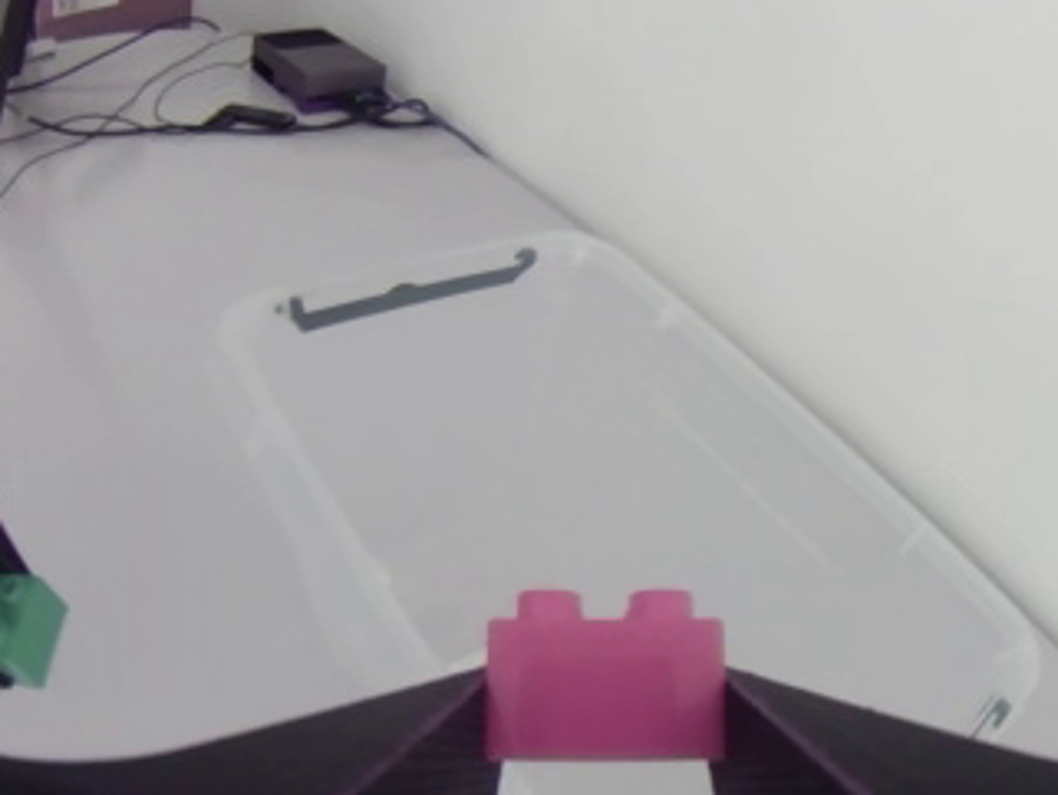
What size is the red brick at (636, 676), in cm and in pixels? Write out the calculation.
Real size ~ 3.2 cm
Edges: (486, 676), (723, 676)
Apparent size = 723 - 486 = 237 px
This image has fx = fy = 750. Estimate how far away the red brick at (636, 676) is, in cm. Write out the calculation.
Distance from the camera = focal length * real size / apparent size = 750 * 3.2 / 237 = 10.1 cm
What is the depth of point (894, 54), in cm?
43.3
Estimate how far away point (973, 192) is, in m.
0.436
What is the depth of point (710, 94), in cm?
56.1
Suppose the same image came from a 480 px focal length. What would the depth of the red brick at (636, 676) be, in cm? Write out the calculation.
Distance from the camera = focal length * real size / apparent size = 480 * 3.2 / 237 = 6.5 cm
